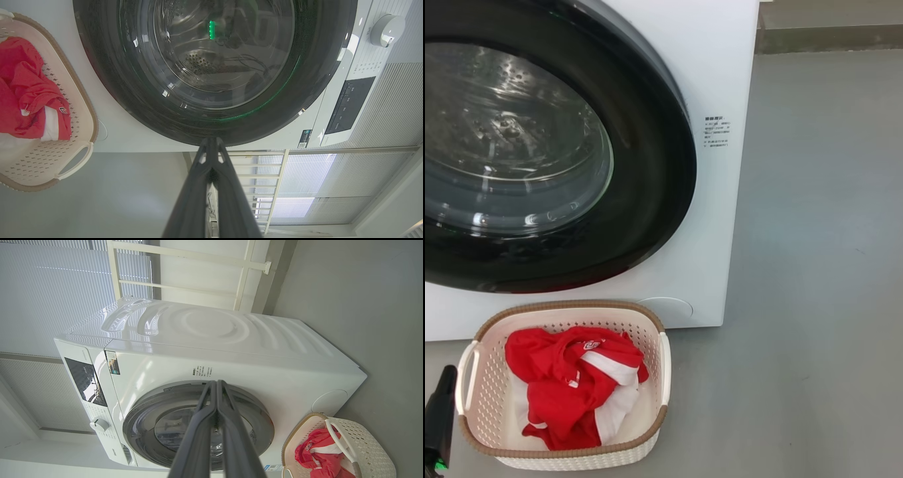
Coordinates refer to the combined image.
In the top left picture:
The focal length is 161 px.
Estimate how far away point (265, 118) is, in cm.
38.1
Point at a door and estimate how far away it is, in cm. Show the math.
Location: (314, 65)
Edge pixels: (96, 73), (329, 73)
Size in the image = 329 - 96 = 233 px
Real size ≈ 46.4 cm
Depth = focal length * real size / size in the image = 161 * 46.4 / 233 = 32.1 cm
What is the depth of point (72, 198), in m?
0.520
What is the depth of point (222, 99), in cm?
41.4
